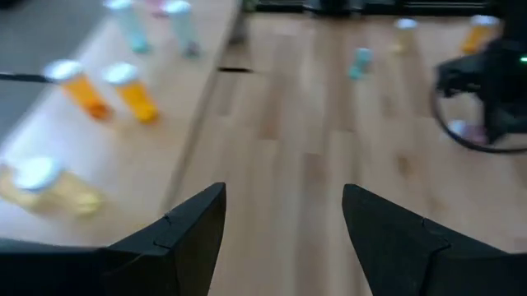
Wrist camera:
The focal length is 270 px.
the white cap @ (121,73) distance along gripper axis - 15 cm
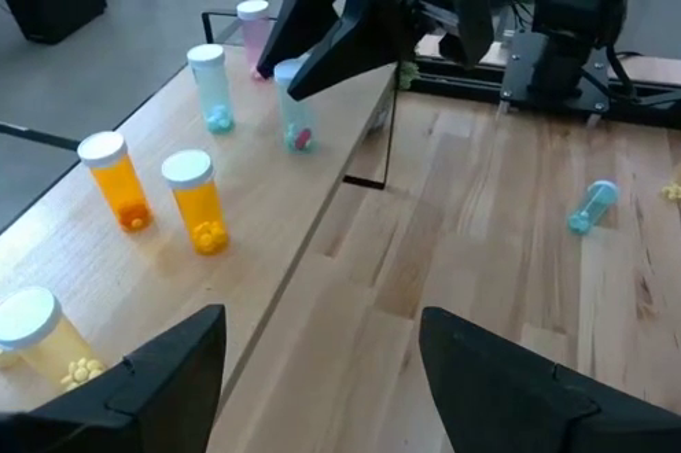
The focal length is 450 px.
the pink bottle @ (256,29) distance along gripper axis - 32 cm
